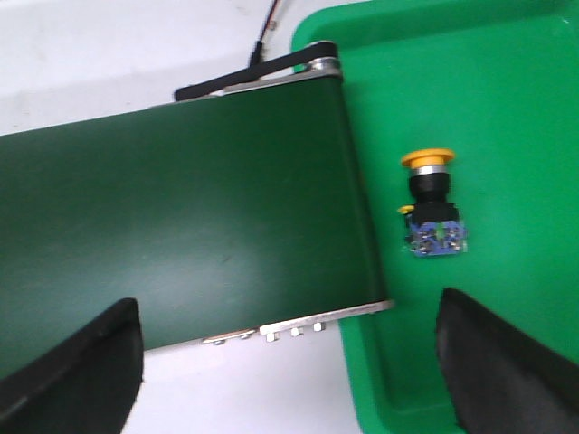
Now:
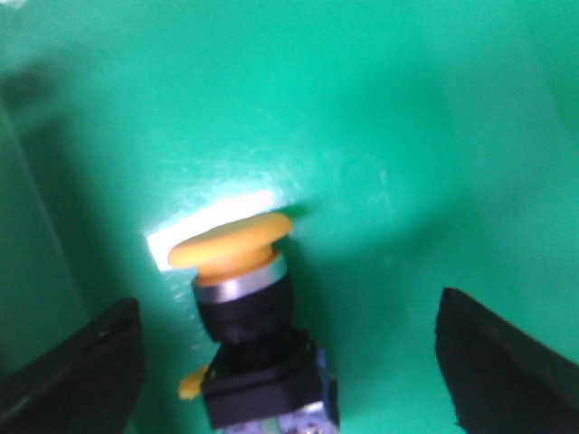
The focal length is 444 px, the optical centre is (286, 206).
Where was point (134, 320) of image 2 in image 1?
on the gripper
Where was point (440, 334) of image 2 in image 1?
on the gripper
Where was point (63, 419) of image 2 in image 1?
on the gripper
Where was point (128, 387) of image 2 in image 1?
on the gripper
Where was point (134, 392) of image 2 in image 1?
on the gripper
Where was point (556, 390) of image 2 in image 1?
on the gripper
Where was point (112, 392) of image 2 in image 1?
on the gripper
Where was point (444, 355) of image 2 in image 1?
on the gripper
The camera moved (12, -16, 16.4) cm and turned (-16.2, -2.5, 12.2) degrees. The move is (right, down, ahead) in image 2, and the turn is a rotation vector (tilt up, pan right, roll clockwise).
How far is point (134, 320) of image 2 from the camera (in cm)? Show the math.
Match in image 1: it moves with the camera, so can't triangulate
Depth ~ 10.7 cm
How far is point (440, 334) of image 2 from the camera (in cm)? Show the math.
Match in image 1: it moves with the camera, so can't triangulate
Depth ~ 11.6 cm
